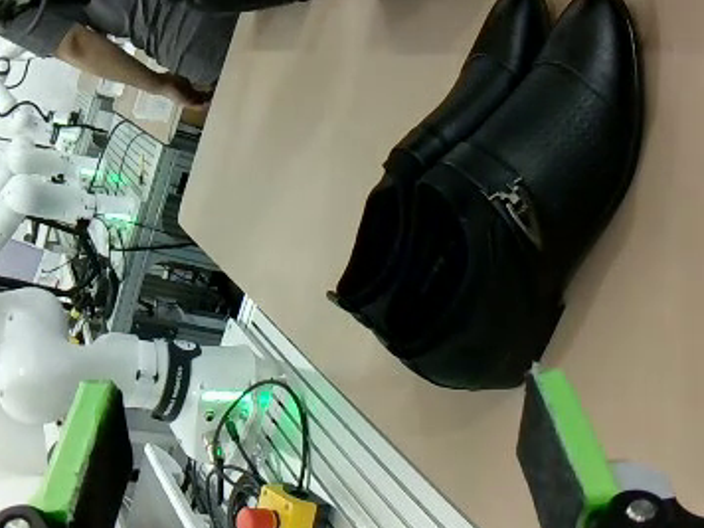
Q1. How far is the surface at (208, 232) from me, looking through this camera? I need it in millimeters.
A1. 1051 mm

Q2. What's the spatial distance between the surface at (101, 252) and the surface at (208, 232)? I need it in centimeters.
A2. 115.5 cm

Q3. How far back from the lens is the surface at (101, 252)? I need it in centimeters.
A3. 207.2 cm

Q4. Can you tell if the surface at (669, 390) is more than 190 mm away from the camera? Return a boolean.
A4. True

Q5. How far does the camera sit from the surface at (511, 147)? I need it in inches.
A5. 16.3 in

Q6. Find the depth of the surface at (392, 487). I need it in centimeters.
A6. 78.2 cm

